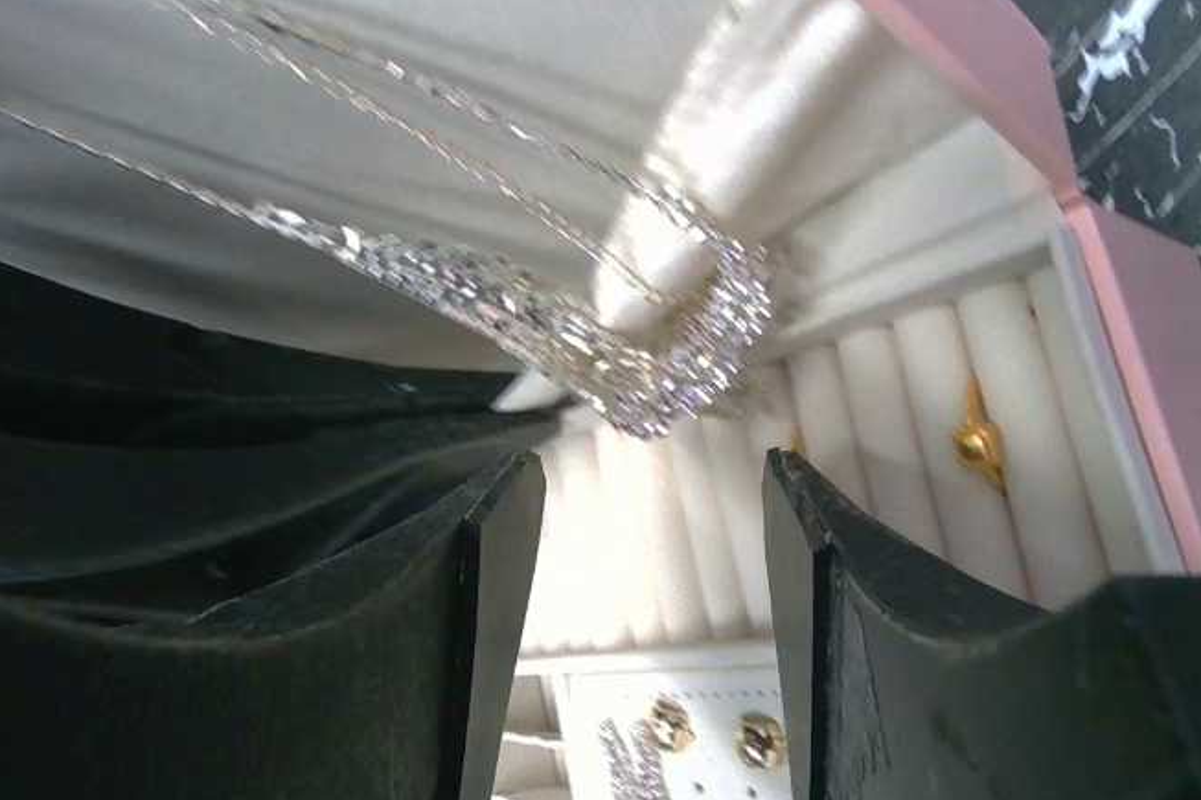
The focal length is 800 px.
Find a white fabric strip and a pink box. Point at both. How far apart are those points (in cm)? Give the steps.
White fabric strip: pixel (1058, 539), depth ~ 13.4 cm
Pink box: pixel (1194, 414), depth ~ 13.2 cm
Offset in the image plane ~ 3.0 cm
Depth offset = 13.4 - 13.2 = 0.2 cm
Straight-line distance = sqrt(offset in the image plane**2 + depth offset**2) = sqrt(3.0**2 + 0.2**2) = 3.0 cm
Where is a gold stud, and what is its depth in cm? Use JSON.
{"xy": [977, 436], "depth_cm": 14.2}
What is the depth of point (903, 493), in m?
0.155
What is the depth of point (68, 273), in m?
0.153
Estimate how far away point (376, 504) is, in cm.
17.2
